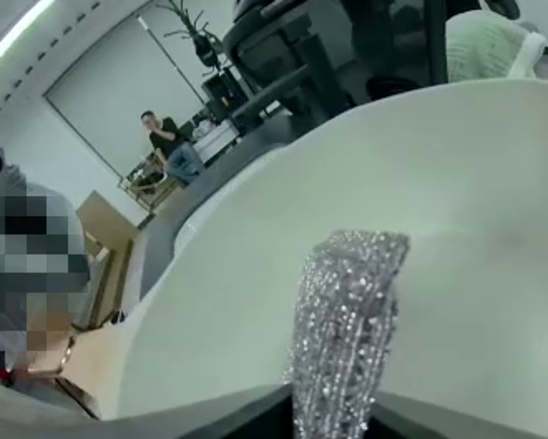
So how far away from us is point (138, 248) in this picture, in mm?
3477mm
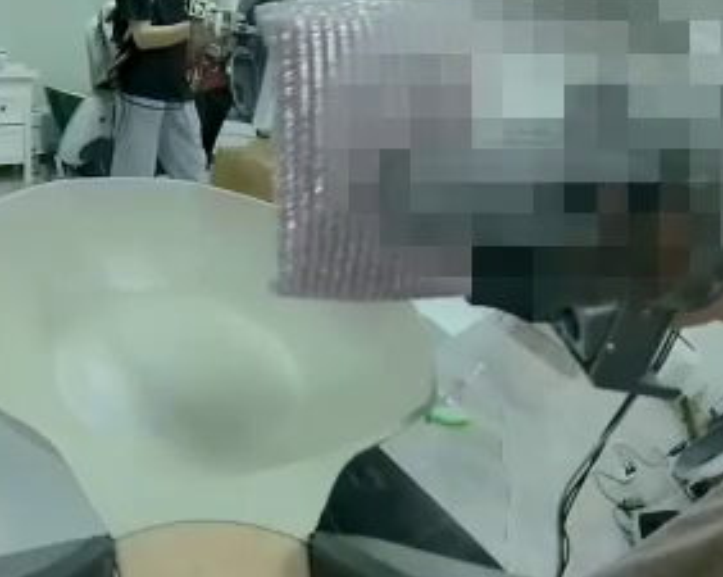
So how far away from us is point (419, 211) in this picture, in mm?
154mm
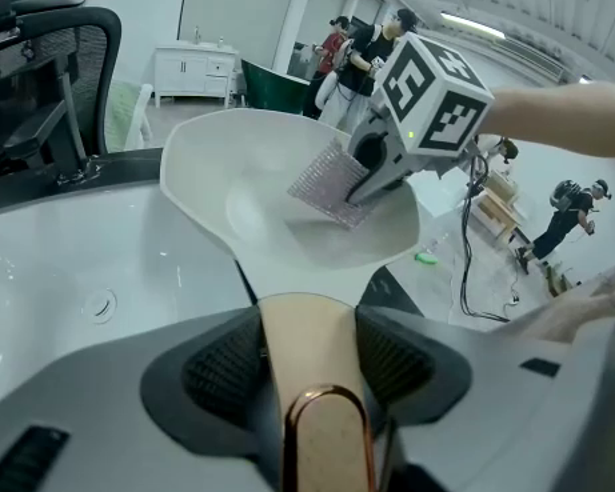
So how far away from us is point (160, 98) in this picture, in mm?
1905mm
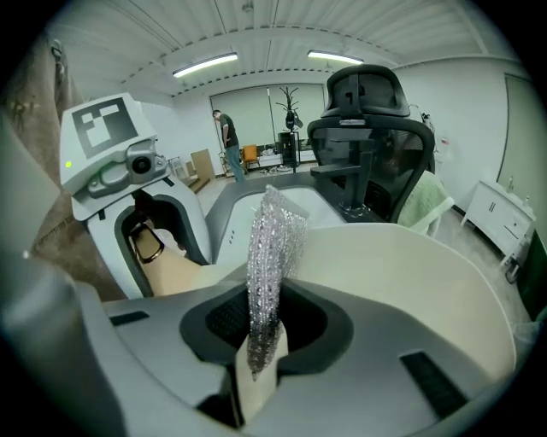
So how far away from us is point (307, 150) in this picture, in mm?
3800mm
